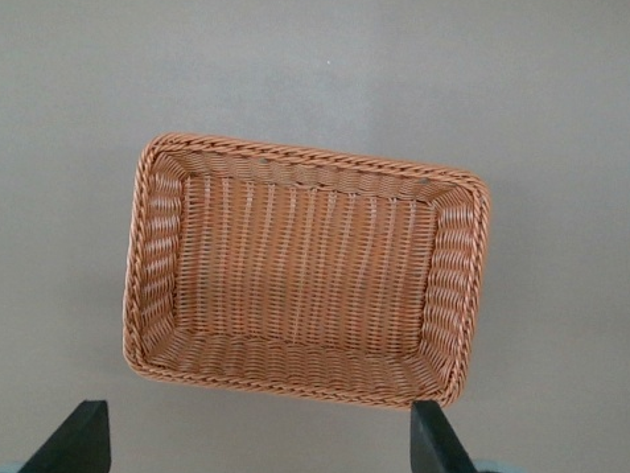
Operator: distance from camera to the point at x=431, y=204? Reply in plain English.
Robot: Somewhere near 55.6cm.
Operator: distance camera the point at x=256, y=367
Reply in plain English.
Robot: 52.8cm or so.
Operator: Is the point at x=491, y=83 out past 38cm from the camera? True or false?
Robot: true
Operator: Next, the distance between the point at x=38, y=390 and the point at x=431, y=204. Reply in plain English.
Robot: The distance is about 48.3cm.
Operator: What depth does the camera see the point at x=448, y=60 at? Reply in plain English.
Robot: I'd estimate 54.6cm.
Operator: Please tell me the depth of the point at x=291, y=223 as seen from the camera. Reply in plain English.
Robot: 55.0cm.
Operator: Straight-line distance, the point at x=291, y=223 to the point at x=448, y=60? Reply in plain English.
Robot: Around 24.3cm.
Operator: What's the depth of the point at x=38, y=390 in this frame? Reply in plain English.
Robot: It's 56.5cm away.
